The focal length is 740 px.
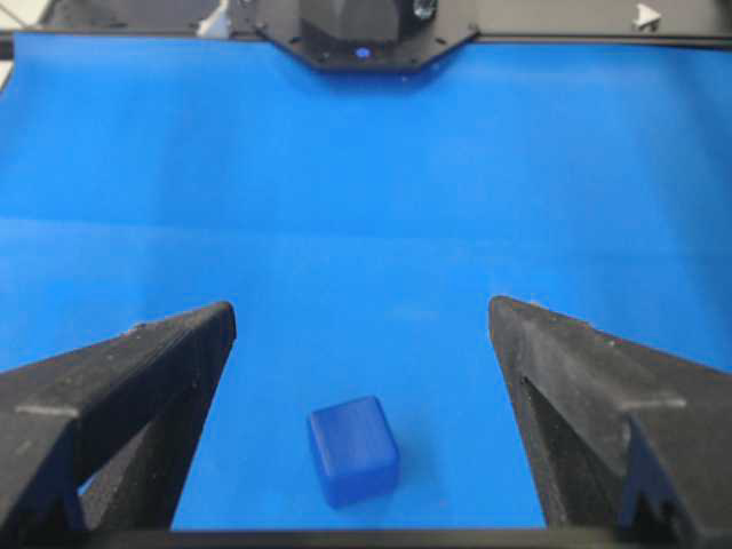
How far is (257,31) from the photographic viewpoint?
2.238 feet

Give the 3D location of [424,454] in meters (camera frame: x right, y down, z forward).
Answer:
(0.035, 0.095, 0.415)

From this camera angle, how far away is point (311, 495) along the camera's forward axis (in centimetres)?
39.8

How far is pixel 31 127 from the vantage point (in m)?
0.597

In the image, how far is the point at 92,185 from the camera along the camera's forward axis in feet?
1.814

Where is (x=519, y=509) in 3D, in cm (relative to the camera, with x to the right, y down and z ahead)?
(8.4, 12.0, 39.5)

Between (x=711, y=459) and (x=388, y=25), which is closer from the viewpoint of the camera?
(x=711, y=459)

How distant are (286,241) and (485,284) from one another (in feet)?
0.460

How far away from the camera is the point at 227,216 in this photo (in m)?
0.535

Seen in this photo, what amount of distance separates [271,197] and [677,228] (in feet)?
0.970

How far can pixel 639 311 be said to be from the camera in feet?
1.593

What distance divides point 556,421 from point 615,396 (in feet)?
0.111

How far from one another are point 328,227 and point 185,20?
0.314 metres

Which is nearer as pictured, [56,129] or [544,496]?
[544,496]

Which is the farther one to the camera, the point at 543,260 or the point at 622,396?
the point at 543,260

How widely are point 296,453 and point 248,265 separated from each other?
14.6cm

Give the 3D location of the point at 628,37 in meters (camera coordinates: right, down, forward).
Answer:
(0.252, -0.233, 0.702)

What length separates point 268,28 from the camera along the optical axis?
2.206ft

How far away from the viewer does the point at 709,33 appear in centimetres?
71.1

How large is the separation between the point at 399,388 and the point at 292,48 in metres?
0.349

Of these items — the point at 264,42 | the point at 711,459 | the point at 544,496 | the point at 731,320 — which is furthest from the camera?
the point at 264,42

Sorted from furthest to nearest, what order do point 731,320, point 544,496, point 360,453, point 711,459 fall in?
point 731,320, point 360,453, point 544,496, point 711,459

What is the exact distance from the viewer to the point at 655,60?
67.8 centimetres
